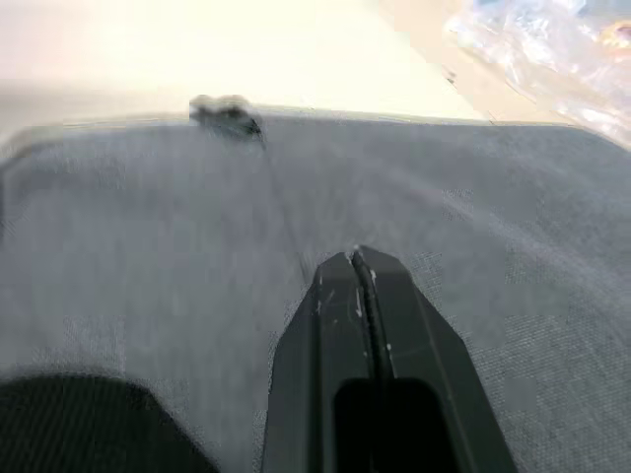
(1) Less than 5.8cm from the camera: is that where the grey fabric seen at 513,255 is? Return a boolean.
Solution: false
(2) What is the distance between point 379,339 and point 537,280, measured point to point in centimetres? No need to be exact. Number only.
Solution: 7
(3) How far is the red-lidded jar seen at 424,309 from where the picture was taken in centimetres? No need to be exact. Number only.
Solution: not in view
